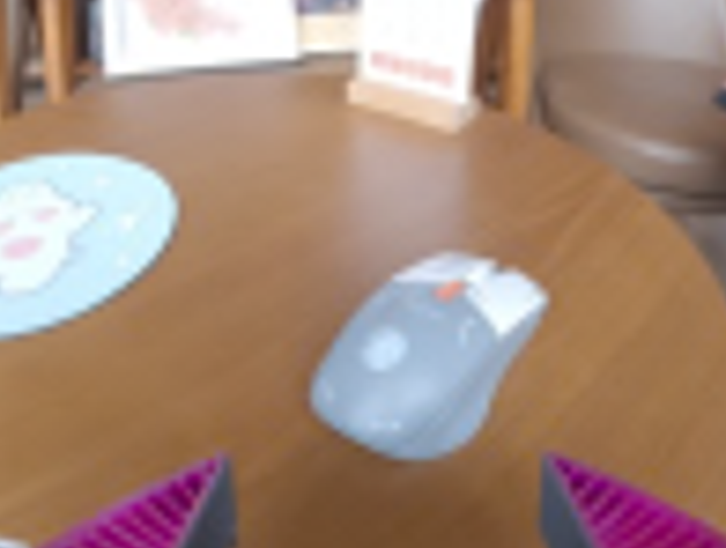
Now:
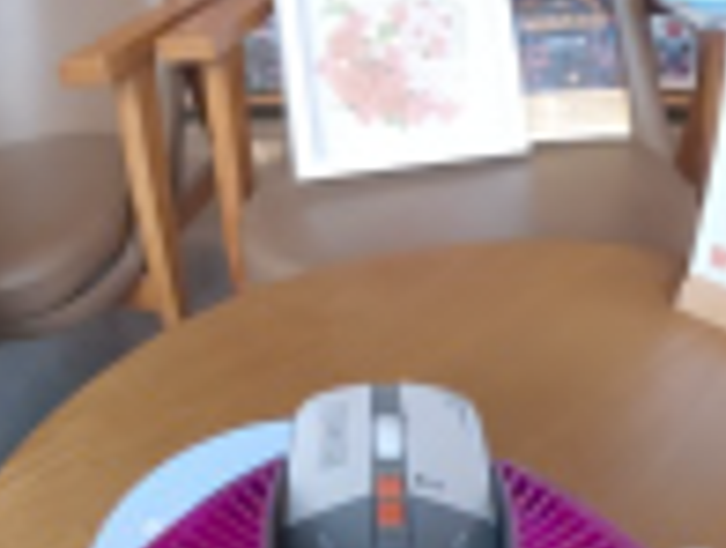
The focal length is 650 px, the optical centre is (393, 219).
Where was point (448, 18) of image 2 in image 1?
out of view
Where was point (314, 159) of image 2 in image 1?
[120, 60]
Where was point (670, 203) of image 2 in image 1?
hidden
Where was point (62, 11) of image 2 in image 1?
out of view
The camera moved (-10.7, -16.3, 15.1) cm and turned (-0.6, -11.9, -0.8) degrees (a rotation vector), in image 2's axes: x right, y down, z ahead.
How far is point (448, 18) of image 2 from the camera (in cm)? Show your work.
In image 1: out of view, so can't triangulate
Depth ≈ 77.1 cm
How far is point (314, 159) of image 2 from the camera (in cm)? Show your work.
In image 1: (120, 60)
Lens distortion: too large to triangulate
Depth ≈ 73.6 cm
